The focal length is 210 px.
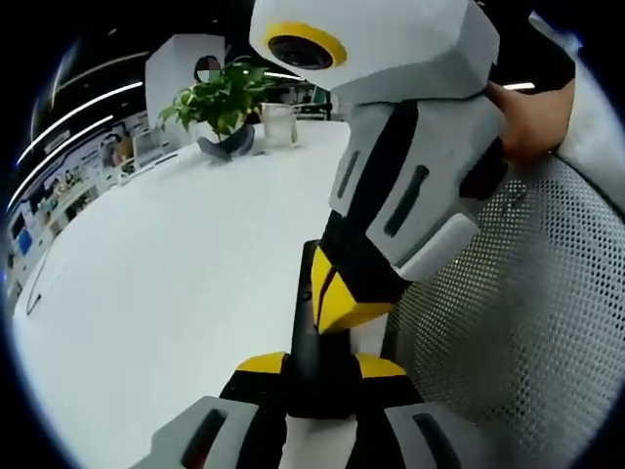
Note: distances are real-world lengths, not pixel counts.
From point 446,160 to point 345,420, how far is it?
134 mm

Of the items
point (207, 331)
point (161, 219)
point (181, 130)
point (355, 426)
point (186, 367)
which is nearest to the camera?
point (355, 426)

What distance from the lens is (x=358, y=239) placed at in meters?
0.084

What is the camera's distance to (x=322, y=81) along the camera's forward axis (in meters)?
0.068

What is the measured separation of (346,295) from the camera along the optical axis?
87 mm

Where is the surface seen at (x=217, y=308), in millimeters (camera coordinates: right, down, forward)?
(-91, 49, 156)

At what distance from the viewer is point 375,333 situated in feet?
0.452

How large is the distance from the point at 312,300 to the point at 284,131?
1.785ft

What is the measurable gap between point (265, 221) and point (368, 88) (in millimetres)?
216

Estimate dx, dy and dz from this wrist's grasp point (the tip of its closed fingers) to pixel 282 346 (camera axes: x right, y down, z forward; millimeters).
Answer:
(-26, 17, 10)

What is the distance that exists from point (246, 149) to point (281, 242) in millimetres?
446

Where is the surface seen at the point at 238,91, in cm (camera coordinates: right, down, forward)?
(-24.0, -45.3, 41.9)

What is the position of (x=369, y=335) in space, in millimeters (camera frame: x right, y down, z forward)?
(33, 60, 137)

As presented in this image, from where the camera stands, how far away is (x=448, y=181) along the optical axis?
1.90 inches

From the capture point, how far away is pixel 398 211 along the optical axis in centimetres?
6.6

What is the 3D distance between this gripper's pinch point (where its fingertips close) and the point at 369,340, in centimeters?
3.9

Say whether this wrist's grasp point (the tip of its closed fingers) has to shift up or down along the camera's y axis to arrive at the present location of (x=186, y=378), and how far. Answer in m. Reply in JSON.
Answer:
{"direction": "down", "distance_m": 0.043}

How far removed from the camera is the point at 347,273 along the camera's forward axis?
0.087 meters

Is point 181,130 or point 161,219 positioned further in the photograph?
point 181,130

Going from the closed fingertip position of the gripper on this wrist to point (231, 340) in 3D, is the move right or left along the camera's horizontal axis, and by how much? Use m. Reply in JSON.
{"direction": "left", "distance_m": 0.066}

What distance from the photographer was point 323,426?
0.092 m

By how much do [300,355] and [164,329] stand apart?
12.9 centimetres

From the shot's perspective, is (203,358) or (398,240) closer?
(398,240)

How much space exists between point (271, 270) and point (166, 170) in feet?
2.096

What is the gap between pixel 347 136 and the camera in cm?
75.2

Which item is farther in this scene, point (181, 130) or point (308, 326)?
point (181, 130)

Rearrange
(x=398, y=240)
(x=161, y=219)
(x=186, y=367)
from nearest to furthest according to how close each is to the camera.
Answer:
(x=398, y=240), (x=186, y=367), (x=161, y=219)
